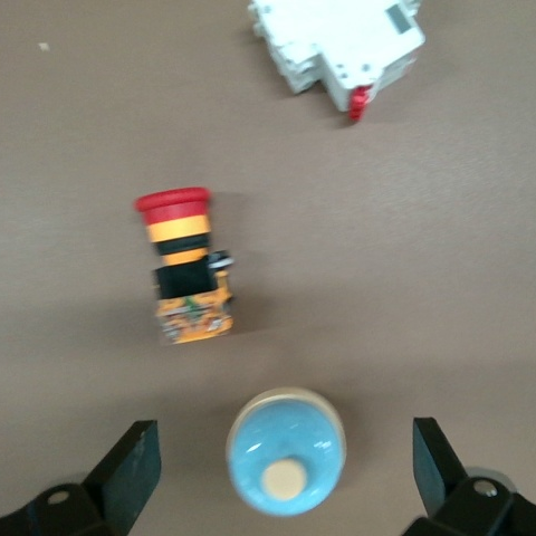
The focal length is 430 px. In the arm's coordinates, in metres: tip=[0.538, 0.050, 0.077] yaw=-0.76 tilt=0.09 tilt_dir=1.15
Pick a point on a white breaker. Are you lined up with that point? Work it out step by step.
White breaker: pixel (334, 46)
Where the gripper would land: (297, 370)
Error right in the image ≈ 0.022 m
Error up in the image ≈ 0.164 m
Image right, in the arm's axes = (cos(yaw), sin(yaw)) = (cos(-0.76), sin(-0.76)) = (0.725, -0.689)
Image up, in the arm's axes = (-sin(yaw), cos(yaw)) = (0.689, 0.725)
Move = error right × image right + error up × image up = 0.022 × (0.725, -0.689) + 0.164 × (0.689, 0.725) = (0.129, 0.104) m
Target = tip + move = (0.538, 0.050) + (0.129, 0.104) = (0.667, 0.154) m
Distance to move = √(0.129² + 0.104²) = 0.166 m
Lined up (within 0.02 m)? 0.166 ≥ 0.02, so no
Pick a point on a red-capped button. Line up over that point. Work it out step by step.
Red-capped button: pixel (185, 269)
Where the gripper would land: (297, 370)
Error right in the image ≈ -0.053 m
Error up in the image ≈ 0.059 m
Image right, in the arm's axes = (cos(yaw), sin(yaw)) = (cos(-0.76), sin(-0.76)) = (0.725, -0.689)
Image up, in the arm's axes = (-sin(yaw), cos(yaw)) = (0.689, 0.725)
Move = error right × image right + error up × image up = -0.053 × (0.725, -0.689) + 0.059 × (0.689, 0.725) = (0.002, 0.079) m
Target = tip + move = (0.538, 0.050) + (0.002, 0.079) = (0.540, 0.129) m
Distance to move = √(0.002² + 0.079²) = 0.079 m
Lined up before moving (within 0.02 m)? 0.079 ≥ 0.02, so no
